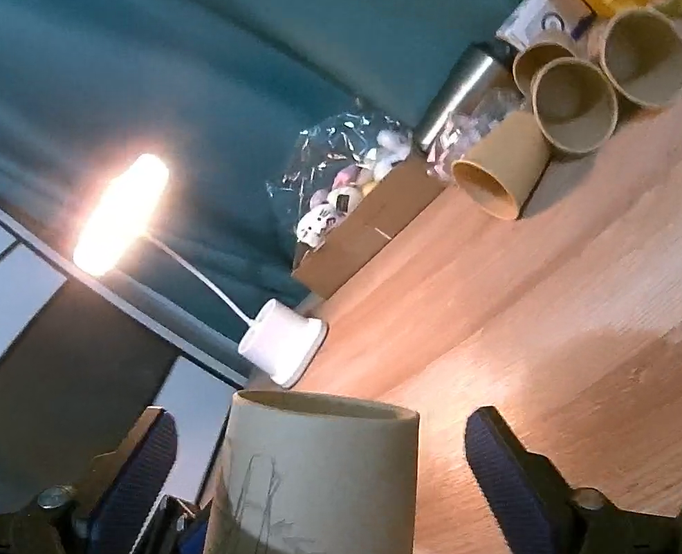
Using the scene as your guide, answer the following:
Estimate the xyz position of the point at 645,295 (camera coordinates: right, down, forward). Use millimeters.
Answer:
(159, 8, 180)

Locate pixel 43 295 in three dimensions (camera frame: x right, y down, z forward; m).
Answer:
(-0.502, 0.026, 0.591)

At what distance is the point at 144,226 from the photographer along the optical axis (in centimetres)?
46.1

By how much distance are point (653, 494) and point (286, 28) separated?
57.4 centimetres

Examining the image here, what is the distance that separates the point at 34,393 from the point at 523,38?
815 mm

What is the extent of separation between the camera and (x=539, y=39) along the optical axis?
34.6 centimetres

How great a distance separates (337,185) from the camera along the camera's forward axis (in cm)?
57.5

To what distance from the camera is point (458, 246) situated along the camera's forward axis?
1.311 ft

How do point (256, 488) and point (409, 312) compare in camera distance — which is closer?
point (256, 488)

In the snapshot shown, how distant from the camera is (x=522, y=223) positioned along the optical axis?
324mm

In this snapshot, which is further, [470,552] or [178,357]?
[178,357]

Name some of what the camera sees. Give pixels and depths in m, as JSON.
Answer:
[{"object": "open cardboard box", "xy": [369, 236], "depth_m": 0.568}, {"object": "steel flask", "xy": [455, 97], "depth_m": 0.464}, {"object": "glaring lamp", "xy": [123, 215], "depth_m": 0.435}, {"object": "teal curtain", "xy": [120, 14], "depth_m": 0.495}]

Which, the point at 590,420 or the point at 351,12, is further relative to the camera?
the point at 351,12

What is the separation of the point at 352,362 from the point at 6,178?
0.697 meters

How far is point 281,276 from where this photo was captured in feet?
2.335

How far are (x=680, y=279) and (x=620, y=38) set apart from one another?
182mm

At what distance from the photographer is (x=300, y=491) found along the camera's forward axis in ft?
0.278

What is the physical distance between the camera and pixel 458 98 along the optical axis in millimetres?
461
